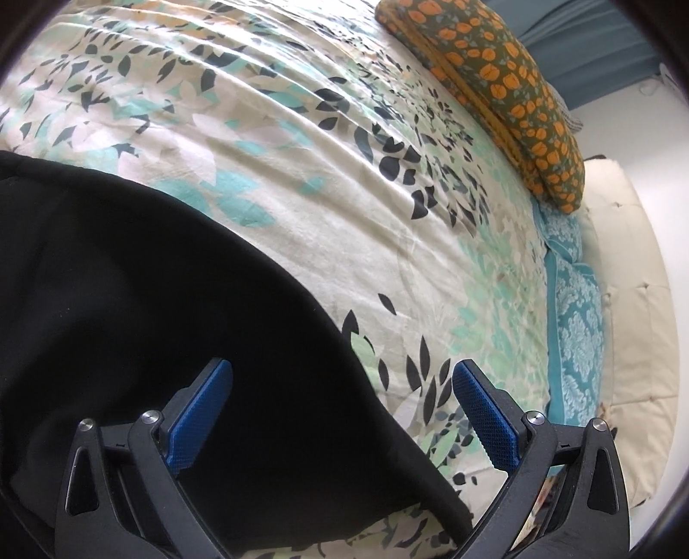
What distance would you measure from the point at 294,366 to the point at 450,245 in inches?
10.35

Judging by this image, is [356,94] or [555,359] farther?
[555,359]

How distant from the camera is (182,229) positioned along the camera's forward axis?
126mm

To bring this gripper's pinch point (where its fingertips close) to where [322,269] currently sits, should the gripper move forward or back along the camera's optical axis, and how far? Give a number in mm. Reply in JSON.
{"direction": "forward", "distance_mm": 62}

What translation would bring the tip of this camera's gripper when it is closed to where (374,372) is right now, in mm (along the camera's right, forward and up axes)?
(27, 69, -34)

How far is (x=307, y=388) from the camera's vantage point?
0.481 feet

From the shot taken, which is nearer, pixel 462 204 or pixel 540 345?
pixel 462 204

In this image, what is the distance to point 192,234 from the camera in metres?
0.129

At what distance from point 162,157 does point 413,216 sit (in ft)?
0.810

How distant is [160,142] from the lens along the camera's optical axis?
0.133m

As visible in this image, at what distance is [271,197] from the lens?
18.0cm

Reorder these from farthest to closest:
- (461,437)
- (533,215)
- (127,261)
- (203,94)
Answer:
1. (533,215)
2. (461,437)
3. (203,94)
4. (127,261)

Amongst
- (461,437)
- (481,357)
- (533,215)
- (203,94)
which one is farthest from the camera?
(533,215)

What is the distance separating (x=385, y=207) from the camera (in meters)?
0.252

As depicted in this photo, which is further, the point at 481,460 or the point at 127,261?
the point at 481,460

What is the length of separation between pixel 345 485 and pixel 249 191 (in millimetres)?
213

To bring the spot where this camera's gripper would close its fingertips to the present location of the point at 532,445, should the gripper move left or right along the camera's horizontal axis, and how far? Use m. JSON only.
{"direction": "right", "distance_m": 0.054}

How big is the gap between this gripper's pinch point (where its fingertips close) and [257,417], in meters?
0.061

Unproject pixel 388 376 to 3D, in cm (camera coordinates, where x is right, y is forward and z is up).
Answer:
(3.9, 20.7, -7.5)

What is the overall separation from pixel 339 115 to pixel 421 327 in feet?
0.776

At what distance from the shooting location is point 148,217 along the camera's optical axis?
11.8 cm

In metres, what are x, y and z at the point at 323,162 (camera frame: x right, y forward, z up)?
(-0.015, 0.214, 0.106)

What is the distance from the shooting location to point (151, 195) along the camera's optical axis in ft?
0.390

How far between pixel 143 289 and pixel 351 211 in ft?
0.562

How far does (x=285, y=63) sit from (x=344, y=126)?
4.24 inches

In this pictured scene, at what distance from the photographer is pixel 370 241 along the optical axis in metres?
0.229

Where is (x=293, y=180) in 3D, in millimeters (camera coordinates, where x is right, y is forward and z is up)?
(-37, 193, 81)
